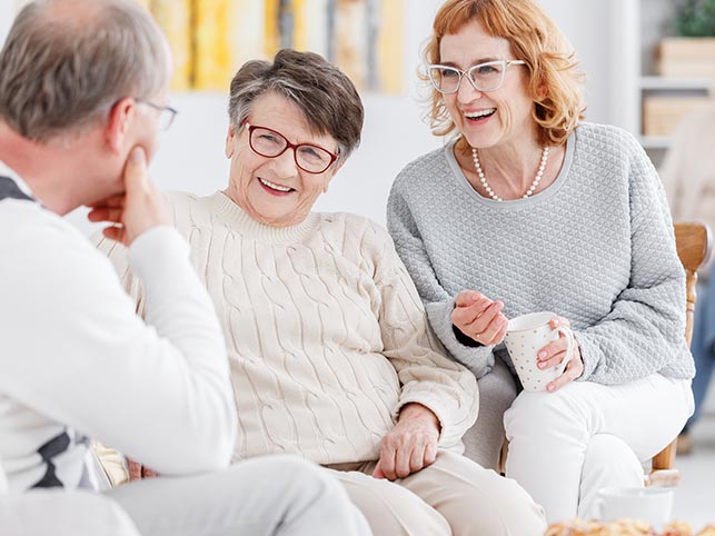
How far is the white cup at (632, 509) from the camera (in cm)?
261.4
